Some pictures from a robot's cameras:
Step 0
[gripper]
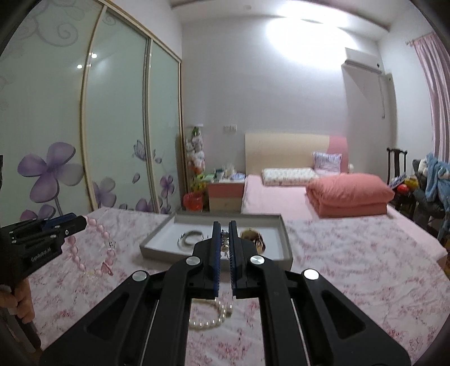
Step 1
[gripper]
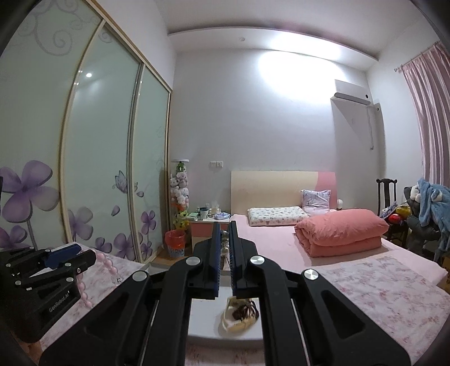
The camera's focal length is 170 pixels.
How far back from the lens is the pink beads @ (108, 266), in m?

Around 0.16 m

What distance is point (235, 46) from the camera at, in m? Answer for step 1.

Around 2.15 m

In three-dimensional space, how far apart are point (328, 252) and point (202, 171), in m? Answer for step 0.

Around 2.07 m

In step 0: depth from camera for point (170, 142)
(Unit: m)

Around 2.02 m

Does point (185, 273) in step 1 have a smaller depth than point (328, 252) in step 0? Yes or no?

Yes

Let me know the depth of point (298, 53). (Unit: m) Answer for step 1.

Around 2.10 m

